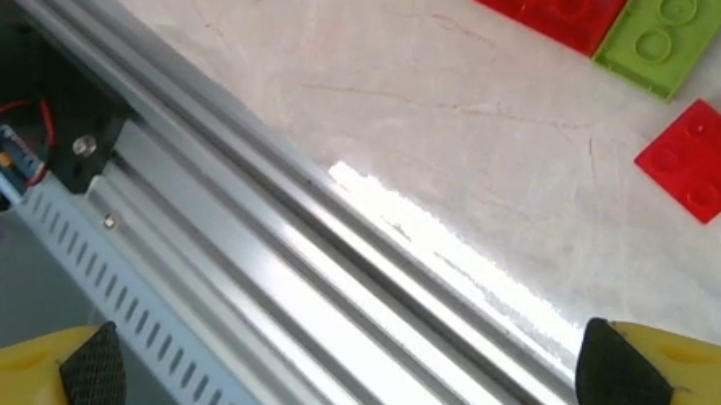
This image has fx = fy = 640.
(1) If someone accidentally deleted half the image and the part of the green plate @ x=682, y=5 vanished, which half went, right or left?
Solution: right
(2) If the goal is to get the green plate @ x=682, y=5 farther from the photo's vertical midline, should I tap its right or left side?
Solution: left
